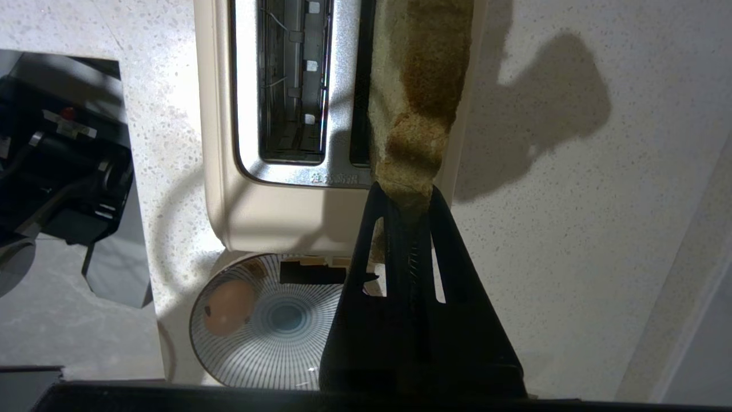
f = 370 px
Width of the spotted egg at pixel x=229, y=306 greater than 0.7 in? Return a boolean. True
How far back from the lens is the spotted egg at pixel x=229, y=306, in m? 0.337 m.
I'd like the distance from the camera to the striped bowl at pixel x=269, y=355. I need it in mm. 378 mm.
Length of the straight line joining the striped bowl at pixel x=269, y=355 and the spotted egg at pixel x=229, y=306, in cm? 7.9 cm.
